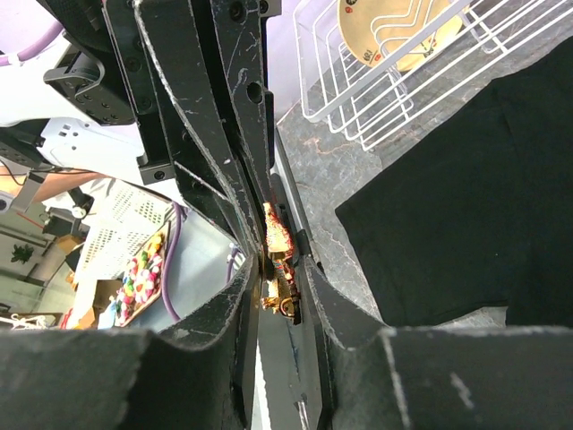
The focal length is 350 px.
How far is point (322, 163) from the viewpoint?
0.531 metres

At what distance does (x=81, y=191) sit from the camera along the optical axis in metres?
1.321

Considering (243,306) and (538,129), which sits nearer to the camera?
(243,306)

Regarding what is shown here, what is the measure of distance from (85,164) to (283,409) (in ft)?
1.259

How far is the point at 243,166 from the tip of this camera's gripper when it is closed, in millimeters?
46

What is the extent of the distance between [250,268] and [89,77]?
0.724 ft

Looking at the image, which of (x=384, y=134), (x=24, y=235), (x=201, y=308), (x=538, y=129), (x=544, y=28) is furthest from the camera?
(x=24, y=235)

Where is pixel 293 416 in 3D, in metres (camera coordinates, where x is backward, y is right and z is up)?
(-0.366, 0.009, -0.211)

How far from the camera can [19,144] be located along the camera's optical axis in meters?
0.419

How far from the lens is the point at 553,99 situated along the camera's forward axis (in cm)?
30.6

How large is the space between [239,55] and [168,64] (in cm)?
3.0

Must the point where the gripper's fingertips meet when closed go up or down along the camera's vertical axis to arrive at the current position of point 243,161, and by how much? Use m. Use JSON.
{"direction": "up", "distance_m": 0.045}

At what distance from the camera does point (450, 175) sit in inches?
13.90

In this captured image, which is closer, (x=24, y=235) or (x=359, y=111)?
(x=359, y=111)

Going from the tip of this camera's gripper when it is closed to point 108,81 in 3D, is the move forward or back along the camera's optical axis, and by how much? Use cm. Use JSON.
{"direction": "forward", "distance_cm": 10.0}

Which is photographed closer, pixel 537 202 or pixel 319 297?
pixel 319 297

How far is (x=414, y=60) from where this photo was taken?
17.57 inches

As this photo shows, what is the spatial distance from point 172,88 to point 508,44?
0.390 metres

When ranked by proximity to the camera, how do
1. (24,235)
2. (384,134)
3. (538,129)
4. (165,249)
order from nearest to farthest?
(538,129) < (384,134) < (165,249) < (24,235)

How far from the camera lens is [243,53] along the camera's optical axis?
15.2cm

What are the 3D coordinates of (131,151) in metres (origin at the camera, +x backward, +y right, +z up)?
(-0.438, -0.193, 0.081)

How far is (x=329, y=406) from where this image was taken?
0.198ft

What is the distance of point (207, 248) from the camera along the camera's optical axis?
68.2 centimetres

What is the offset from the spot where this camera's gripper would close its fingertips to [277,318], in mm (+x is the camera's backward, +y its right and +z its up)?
(-303, -8, -112)

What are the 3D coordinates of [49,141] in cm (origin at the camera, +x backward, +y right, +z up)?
(-42.5, -28.9, 9.2)

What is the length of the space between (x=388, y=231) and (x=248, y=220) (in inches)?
10.34
